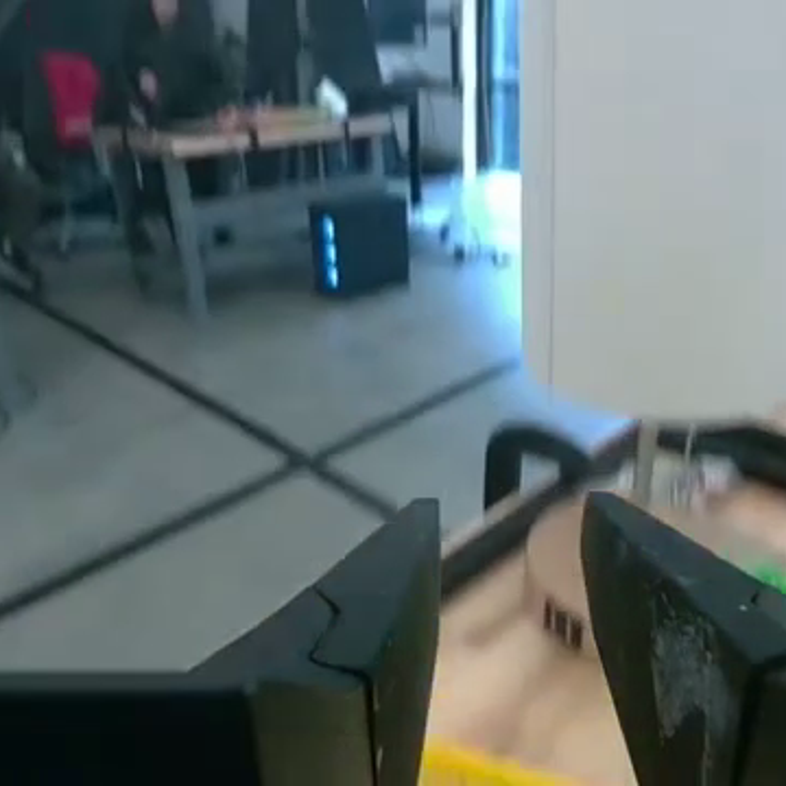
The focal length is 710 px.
[request] What side-to-side motion aligns the claw with the white cylinder located at (680,208) (cm)?
[reply] Right 8.8 centimetres.
[request] Suppose you drive the end effector forward by 12 centimetres. Would you still come up short of the white cylinder located at (680,208)? Answer yes or no.
[reply] Yes.
